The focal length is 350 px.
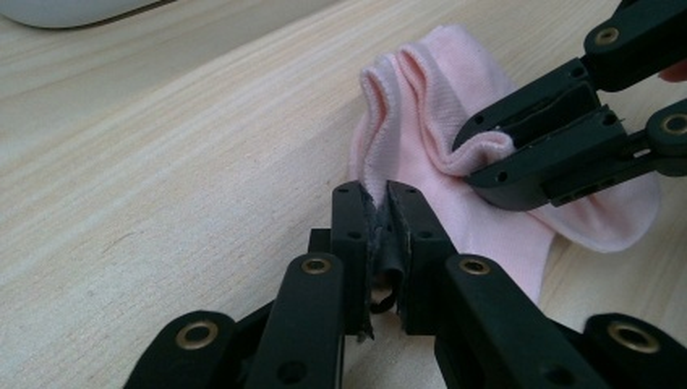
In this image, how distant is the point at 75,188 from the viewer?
0.111 m

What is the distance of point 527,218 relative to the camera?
114 mm

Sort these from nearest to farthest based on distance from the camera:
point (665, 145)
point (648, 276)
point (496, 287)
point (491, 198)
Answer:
point (496, 287)
point (665, 145)
point (491, 198)
point (648, 276)

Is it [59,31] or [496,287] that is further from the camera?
[59,31]

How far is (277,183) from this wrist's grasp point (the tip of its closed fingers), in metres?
0.036

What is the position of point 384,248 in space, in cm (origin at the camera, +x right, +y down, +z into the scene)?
(0.9, 1.2, 7.6)

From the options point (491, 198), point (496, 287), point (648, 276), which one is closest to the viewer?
point (496, 287)

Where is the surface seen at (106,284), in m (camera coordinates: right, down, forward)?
(-0.067, 0.025, 0.099)

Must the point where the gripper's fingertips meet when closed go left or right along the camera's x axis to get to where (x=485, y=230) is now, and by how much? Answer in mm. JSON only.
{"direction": "right", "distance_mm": 33}

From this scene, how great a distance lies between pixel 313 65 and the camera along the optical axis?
154 mm

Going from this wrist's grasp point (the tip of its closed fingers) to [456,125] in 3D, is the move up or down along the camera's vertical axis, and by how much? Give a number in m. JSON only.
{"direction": "up", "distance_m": 0.030}

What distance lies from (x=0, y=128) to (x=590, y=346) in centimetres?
17.1

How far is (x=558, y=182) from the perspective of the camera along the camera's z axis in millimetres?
96

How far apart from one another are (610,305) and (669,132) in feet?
0.221

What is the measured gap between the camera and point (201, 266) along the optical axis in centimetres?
10.5

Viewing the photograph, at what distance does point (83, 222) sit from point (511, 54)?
197 mm

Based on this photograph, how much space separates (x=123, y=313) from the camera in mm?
96

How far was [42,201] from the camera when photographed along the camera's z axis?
0.108m

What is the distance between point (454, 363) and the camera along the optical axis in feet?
0.202

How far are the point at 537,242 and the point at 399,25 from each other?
12.4 cm

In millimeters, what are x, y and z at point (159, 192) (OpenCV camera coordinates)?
(-60, -1, 115)

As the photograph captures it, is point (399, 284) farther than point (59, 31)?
No

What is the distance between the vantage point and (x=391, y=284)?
0.076m

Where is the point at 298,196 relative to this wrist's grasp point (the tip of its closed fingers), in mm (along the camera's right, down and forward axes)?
(-25, -7, 8)

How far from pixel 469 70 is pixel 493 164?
0.044 meters

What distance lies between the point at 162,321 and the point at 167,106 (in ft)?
0.259

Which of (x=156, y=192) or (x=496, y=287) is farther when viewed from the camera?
(x=156, y=192)
